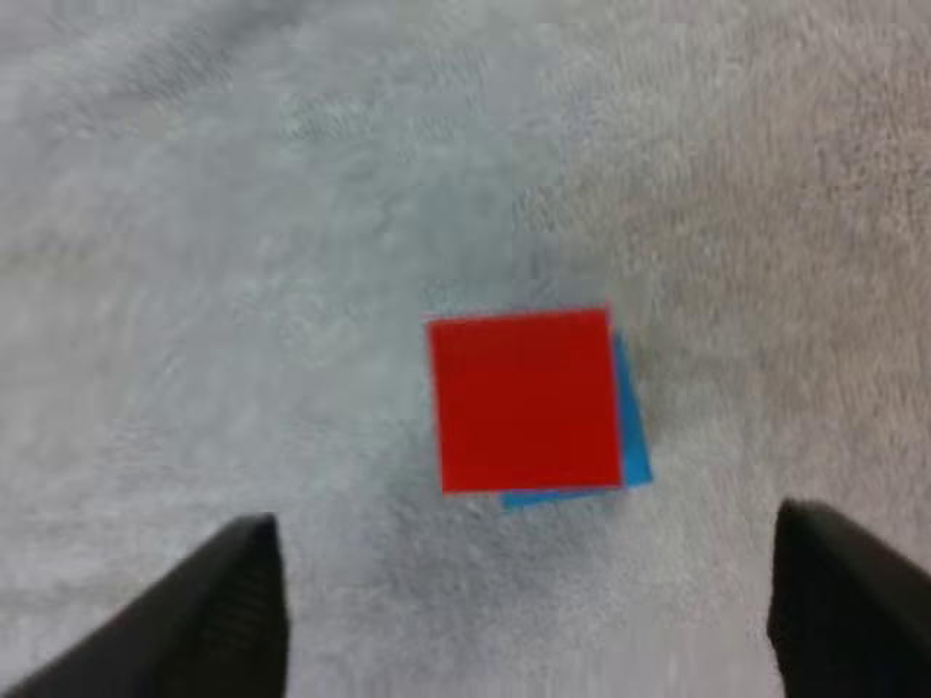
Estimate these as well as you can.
object width the red cube seen at (524, 400): 0.037 m.
viewer distance to the red cube seen at (524, 400): 0.180 m.
the blue cube seen at (636, 438) range from camera: 0.220 m.
